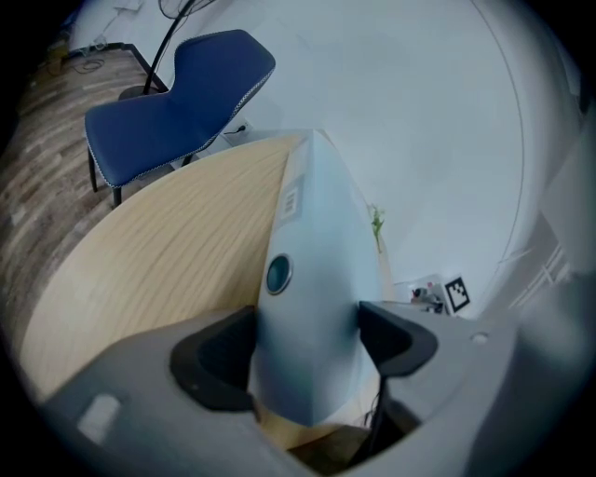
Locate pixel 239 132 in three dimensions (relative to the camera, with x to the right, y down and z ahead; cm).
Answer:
(-36.8, -60.7, 66.8)

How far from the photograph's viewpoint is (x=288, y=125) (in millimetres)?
639

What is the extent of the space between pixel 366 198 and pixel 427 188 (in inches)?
15.64

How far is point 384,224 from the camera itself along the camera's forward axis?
36.14 inches

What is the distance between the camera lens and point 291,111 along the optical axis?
587mm

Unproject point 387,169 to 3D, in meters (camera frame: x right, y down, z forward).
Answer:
(0.473, -0.379, 0.672)

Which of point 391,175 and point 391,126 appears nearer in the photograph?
point 391,126

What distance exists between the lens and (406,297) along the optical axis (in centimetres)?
121.3

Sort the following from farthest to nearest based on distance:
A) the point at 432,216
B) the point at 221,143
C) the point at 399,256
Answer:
the point at 399,256
the point at 432,216
the point at 221,143

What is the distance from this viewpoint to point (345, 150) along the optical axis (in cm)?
66.9

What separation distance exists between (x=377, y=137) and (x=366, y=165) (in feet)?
0.53

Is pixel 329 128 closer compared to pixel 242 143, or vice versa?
pixel 329 128

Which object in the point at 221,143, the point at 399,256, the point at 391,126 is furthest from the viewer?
the point at 399,256

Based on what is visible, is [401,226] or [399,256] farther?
[399,256]

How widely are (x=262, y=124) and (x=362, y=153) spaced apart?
58.3 centimetres

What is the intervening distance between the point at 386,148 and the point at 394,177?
0.17m

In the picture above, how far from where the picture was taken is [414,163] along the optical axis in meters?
0.60

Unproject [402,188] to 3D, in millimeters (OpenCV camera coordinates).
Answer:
(598, -290, 718)

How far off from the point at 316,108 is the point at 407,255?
1.26 meters

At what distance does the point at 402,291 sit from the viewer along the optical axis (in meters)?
1.27

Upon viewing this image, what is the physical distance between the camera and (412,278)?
1220mm

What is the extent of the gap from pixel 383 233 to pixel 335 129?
0.77 meters

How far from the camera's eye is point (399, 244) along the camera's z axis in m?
0.99
